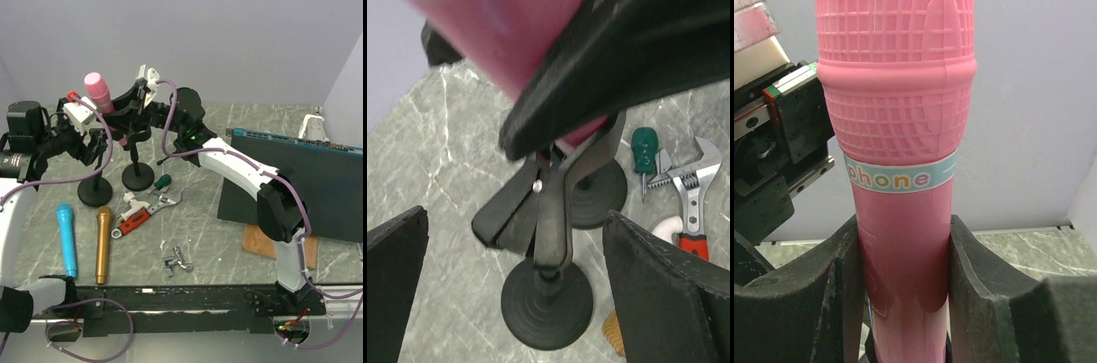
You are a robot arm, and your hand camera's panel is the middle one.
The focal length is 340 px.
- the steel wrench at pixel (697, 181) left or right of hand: Right
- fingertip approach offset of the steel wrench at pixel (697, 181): 17.6 cm
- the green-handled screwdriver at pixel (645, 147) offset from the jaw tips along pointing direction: 21.5 cm
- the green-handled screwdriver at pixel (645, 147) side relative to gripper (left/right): Right
